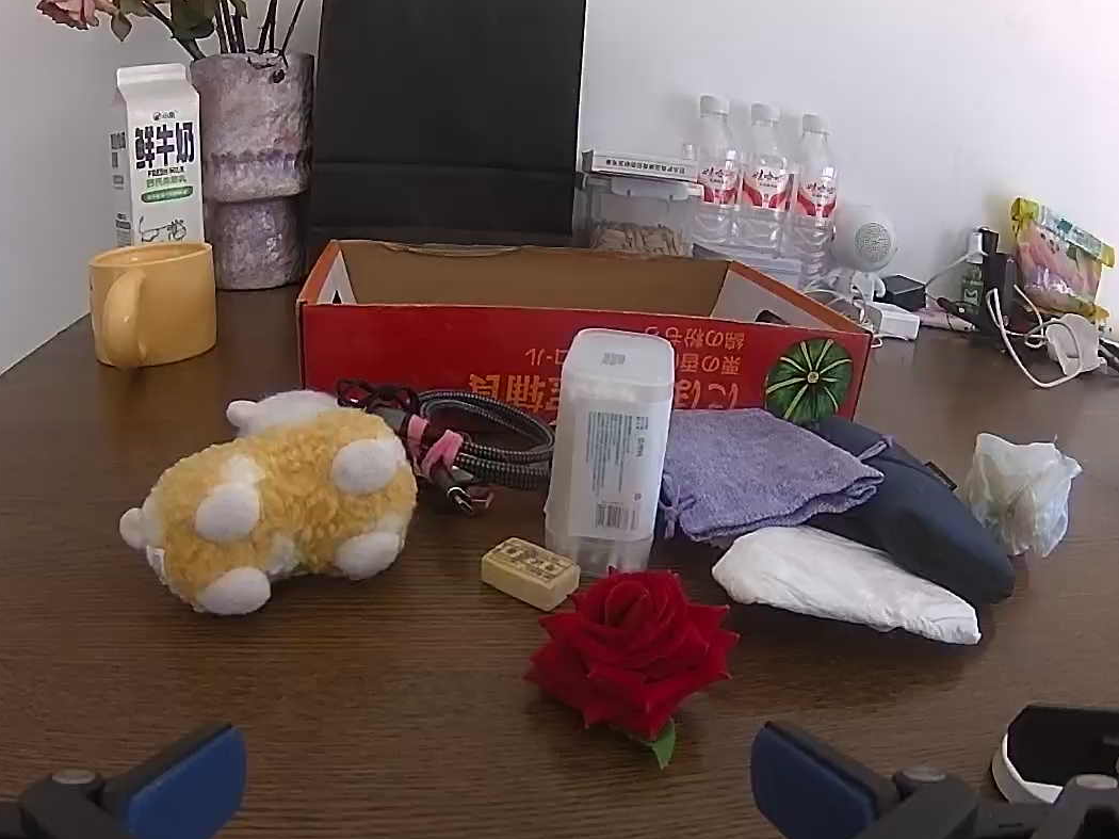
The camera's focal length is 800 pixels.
With respect to the red cardboard box @ <489, 322>, where is the yellow plush toy in depth from the camera: farther or closer?
A: farther
B: closer
-> B: closer
Would you say the yellow plush toy is narrower than 20 centimetres?
A: No
B: Yes
-> B: Yes
Which way, right or left, should the yellow plush toy be shifted to be centred horizontally in the image?
A: left
B: right
-> B: right
